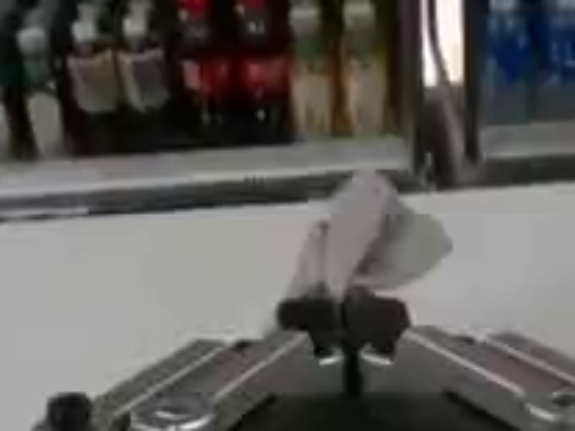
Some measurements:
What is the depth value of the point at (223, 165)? 1.23 meters.
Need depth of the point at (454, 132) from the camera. The camera is 1.14 meters from the point at (454, 132).
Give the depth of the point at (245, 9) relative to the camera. Approximately 1.15 meters.
